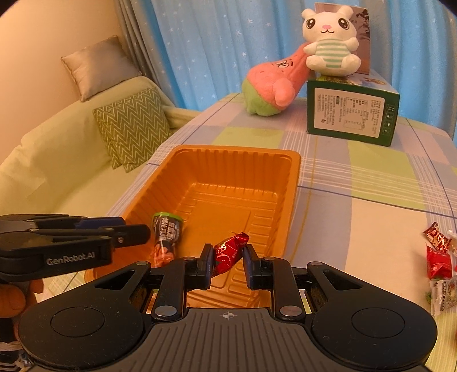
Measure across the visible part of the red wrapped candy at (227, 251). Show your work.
Real span ≈ 1.7 cm
Edges: (222, 241), (235, 264)
Apparent span = √((235 - 222)² + (264 - 241)²) = 26 px
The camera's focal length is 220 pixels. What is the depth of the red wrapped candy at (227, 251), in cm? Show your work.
Depth = focal length × real span / apparent span = 220 × 1.7 / 26 = 14.4 cm
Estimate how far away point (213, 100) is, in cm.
114.5
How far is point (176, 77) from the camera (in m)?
1.17
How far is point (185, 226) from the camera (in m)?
0.32
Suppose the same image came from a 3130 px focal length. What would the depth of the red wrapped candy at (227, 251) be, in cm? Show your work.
Depth = focal length × real span / apparent span = 3130 × 1.7 / 26 = 204.7 cm
